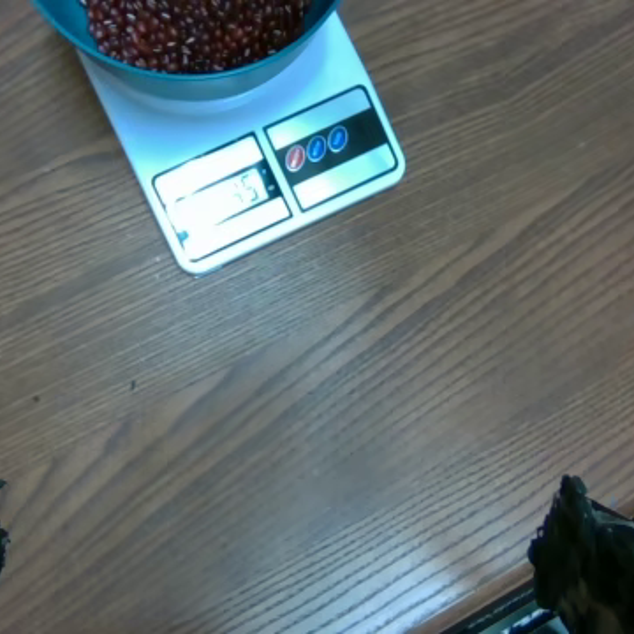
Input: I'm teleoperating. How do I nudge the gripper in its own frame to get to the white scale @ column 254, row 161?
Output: left: 16 millimeters, up: 7 millimeters, forward: 276 millimeters
